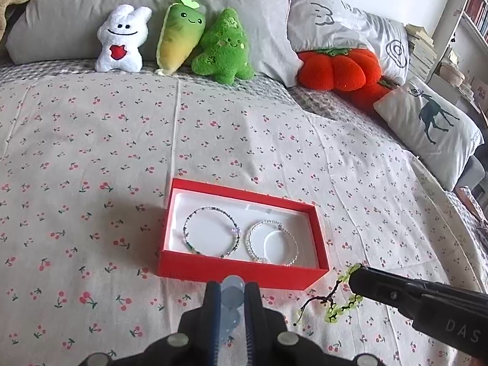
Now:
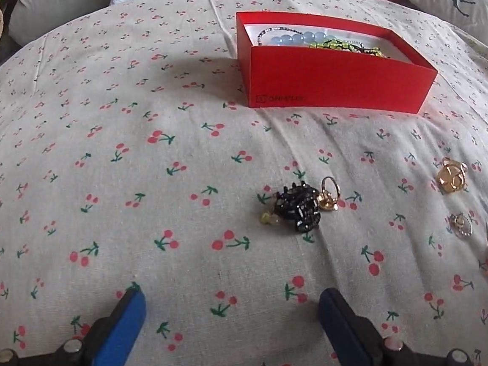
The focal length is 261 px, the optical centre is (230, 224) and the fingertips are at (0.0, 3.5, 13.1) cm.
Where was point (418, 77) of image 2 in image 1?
[306, 275]
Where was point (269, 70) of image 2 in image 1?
[174, 264]
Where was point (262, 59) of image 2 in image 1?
[169, 258]
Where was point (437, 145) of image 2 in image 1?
[302, 328]
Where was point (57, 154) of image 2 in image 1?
[16, 273]
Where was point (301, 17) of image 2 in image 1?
[230, 190]
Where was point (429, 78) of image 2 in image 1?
[318, 275]
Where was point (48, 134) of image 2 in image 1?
[10, 241]
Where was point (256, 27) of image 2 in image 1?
[185, 202]
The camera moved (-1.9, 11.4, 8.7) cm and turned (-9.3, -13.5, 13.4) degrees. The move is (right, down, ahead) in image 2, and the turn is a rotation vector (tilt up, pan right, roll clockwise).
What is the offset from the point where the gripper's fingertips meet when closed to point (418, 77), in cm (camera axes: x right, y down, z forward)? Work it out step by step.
In image 1: (306, 275)
Lens distortion: too large to triangulate
Depth ≈ 15.6 cm
Right of the camera ≈ 16.5 cm
Down from the camera ≈ -12.9 cm
From the fingertips = (right, down, depth) - fingertips = (16.5, -12.9, 15.6) - (0.0, 3.5, 13.1) = (16.5, -16.4, 2.5) cm
If I closed now, would that point be between the fingertips? no
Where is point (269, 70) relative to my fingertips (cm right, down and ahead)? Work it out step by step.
In image 1: (174, 264)
Lens distortion: too large to triangulate
Depth ≈ 16.2 cm
Right of the camera ≈ 2.7 cm
Down from the camera ≈ -11.1 cm
From the fingertips = (right, down, depth) - fingertips = (2.7, -11.1, 16.2) - (0.0, 3.5, 13.1) = (2.7, -14.6, 3.1) cm
If I closed now, would that point be between the fingertips? no
